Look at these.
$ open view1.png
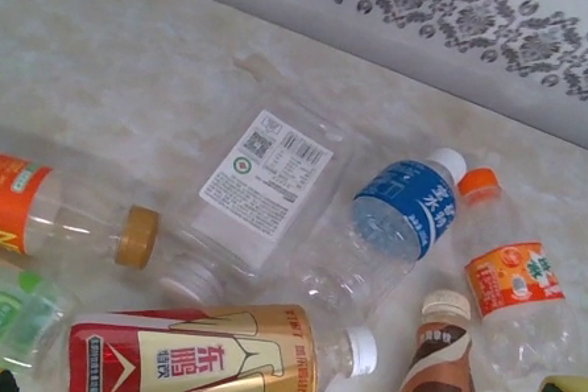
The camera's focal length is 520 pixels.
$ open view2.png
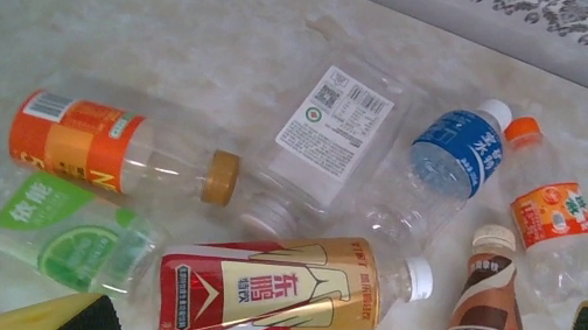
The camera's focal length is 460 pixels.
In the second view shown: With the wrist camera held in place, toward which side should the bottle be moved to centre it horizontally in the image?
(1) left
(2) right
1
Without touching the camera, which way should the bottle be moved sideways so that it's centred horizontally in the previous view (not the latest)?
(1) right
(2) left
2
